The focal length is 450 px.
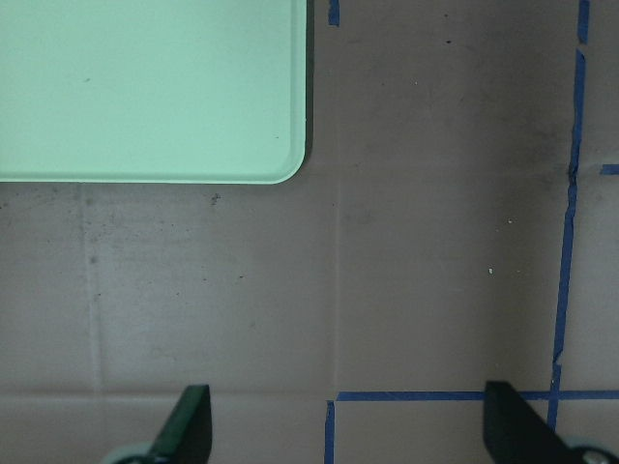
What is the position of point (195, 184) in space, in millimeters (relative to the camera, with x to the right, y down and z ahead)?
(-112, -48, 436)

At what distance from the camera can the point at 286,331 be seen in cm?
46.0

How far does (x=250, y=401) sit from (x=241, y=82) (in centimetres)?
32.2

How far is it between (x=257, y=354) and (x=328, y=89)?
10.76 inches

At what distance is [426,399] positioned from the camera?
0.473 m

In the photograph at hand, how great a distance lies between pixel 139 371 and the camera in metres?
0.464

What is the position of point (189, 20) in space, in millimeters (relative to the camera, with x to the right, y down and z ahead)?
(-113, -197, 414)

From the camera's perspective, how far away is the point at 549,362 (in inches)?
18.42

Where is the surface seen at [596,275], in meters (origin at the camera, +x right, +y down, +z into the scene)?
(0.290, 0.043, 0.455)

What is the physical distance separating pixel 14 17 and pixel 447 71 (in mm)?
405

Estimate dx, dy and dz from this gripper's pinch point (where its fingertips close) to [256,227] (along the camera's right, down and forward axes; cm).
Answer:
(-6.6, -6.4, 28.3)

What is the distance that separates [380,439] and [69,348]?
1.110 feet

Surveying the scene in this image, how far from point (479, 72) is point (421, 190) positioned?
123mm

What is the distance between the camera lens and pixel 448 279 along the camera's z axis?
0.454 metres

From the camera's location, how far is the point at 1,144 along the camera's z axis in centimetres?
42.7

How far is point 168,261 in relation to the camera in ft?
1.468

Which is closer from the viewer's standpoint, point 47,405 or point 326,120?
point 326,120

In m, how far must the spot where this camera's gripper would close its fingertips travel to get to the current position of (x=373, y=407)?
0.341

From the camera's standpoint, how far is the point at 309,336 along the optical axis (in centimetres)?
46.1

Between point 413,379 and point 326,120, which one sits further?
point 413,379

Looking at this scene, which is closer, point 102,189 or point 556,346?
point 102,189

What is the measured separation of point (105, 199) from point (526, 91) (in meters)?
0.419

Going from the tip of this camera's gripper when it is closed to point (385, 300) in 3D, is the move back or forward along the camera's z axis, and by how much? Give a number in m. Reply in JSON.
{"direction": "forward", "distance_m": 0.296}

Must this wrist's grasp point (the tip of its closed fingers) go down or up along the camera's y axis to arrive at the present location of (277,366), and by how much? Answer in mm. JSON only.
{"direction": "down", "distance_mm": 80}

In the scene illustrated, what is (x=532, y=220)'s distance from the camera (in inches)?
17.57
